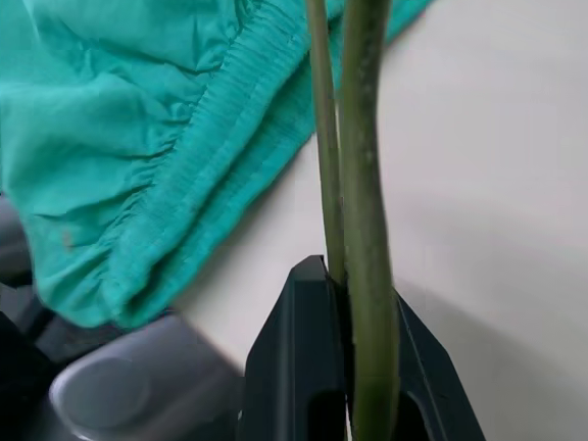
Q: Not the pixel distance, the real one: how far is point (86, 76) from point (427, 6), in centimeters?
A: 14 centimeters.
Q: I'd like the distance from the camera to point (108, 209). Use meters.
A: 0.16 meters.
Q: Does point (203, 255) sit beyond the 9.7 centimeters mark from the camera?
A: Yes.
